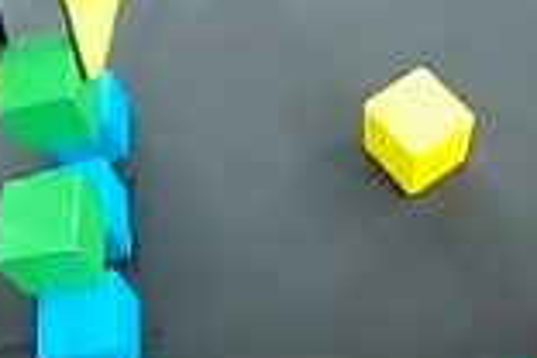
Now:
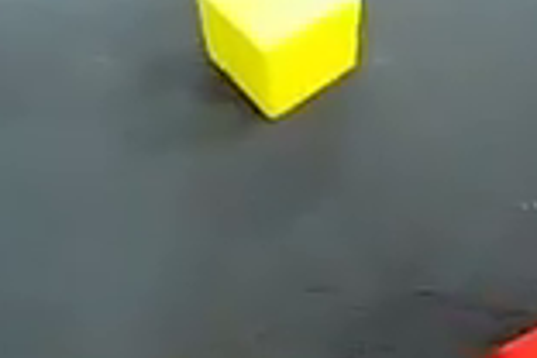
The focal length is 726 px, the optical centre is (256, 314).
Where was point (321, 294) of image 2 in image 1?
[445, 314]
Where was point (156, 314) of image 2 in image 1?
[338, 325]
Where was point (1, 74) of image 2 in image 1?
[212, 150]
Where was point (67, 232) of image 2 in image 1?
[273, 268]
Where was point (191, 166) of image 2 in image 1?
[357, 227]
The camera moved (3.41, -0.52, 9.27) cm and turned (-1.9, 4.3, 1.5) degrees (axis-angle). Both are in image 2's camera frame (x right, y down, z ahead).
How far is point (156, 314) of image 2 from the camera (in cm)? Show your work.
Same point in image 1: (338, 325)
Lens distortion: small
With the camera's turn undone = (338, 325) rotated by (1.9, -4.3, -1.5) degrees = (283, 299)
Shift in x = 283 - 156 = 127 px
Pixels from centre = 283 - 256 = 27 px
Depth = (focal length * move right - pixels from centre * move ahead) / shift = (726 * 3.41 - 27 * 9.27) / 127 = (2475.66 - 250.29) / 127 = 2225.37 / 127 = 17.5 cm
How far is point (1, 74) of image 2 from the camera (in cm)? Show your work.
Same point in image 1: (212, 150)
Lens distortion: too large to triangulate
Depth by eye: about 20.0 cm
